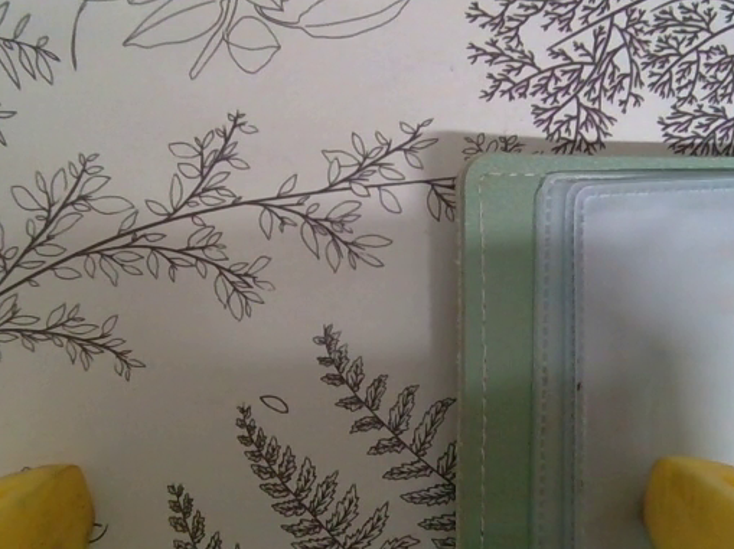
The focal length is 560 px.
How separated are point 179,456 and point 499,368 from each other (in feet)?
0.188

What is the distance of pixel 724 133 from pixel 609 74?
0.080 ft

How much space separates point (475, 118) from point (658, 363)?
0.054 meters

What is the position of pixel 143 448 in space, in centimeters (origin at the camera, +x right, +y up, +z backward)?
(-3.9, -3.0, -9.5)

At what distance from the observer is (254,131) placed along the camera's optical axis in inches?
3.84

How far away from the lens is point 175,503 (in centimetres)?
9.6

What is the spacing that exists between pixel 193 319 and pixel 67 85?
4.6 cm

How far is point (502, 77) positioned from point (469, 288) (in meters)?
0.039

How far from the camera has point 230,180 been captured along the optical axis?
0.097 meters

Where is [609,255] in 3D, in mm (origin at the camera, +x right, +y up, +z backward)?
(41, 3, -96)

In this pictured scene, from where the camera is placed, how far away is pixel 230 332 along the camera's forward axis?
9.7cm

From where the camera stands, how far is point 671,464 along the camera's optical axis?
0.297ft

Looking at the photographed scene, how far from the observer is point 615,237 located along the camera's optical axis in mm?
96

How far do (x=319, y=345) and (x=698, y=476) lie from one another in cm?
6.2

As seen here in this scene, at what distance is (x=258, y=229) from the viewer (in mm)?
97

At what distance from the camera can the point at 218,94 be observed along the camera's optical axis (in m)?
0.097

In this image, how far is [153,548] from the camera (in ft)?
0.313

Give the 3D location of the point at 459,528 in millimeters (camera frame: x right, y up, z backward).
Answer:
(16, -44, -98)
